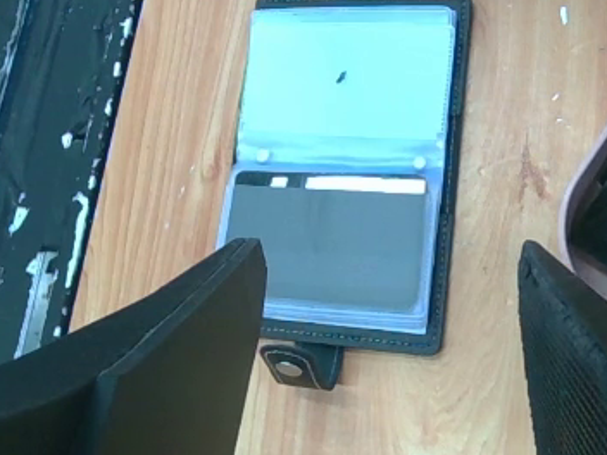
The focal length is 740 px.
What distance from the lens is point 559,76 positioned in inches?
11.85

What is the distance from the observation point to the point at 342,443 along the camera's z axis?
305mm

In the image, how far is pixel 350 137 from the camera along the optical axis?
0.321m

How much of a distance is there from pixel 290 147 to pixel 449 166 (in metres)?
0.071

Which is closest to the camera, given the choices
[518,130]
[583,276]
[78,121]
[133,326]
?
[133,326]

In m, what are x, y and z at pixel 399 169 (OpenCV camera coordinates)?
(0.041, -0.025, 0.310)

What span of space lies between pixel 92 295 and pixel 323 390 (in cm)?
12.5

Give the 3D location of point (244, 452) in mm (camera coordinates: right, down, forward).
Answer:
(-23, 91, 319)

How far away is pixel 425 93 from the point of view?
1.017 feet

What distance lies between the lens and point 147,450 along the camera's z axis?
3.68 inches

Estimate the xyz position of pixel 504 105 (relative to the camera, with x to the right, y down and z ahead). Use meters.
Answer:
(0.086, -0.052, 0.307)

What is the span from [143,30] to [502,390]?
0.246 m

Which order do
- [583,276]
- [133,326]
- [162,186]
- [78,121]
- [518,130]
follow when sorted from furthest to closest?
1. [78,121]
2. [162,186]
3. [518,130]
4. [583,276]
5. [133,326]

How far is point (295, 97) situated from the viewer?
1.090 feet

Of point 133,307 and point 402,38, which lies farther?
point 402,38

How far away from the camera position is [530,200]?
0.970 ft

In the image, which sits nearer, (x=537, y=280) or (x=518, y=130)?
(x=537, y=280)

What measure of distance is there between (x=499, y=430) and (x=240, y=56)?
0.675 ft

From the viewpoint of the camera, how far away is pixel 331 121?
0.325m

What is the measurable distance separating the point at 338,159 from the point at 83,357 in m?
0.236

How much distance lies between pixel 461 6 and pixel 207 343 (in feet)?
0.801

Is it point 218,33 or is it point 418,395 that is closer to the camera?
point 418,395

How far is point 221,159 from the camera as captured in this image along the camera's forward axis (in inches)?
13.82
